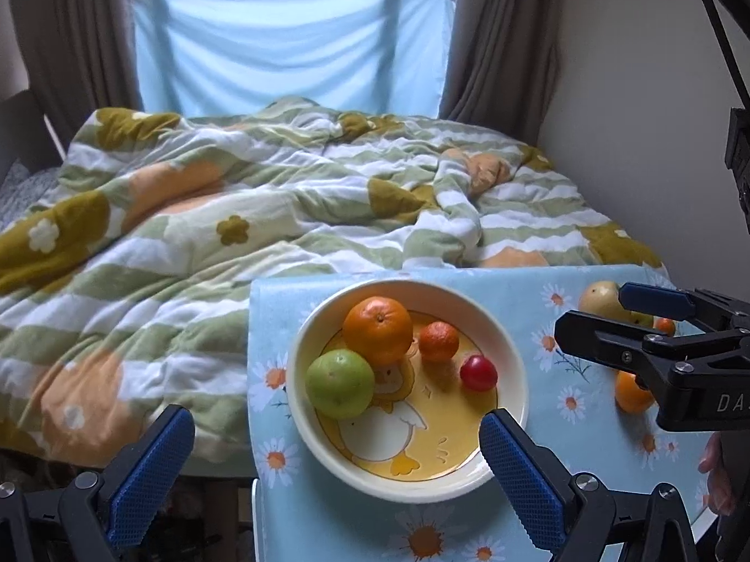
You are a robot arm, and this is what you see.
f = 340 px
Answer with the object that is smaller in real life, the green fruit at <339, 381> or the red cherry tomato at <477, 373>.
red cherry tomato
In the photo, is the red cherry tomato at <477, 373> right or left of the green fruit at <339, 381>?
right
In the image, does the white bowl at <418, 296> appear up or down from the green fruit at <339, 381>?
up
Considering the location of the large orange at <379, 331>, what displacement along the camera's left/right, up/down and forward/back would the white bowl at <418, 296> need to reach it? Report lengths in cm. Positive means right and up and forward.
-4.5, -2.9, -5.6
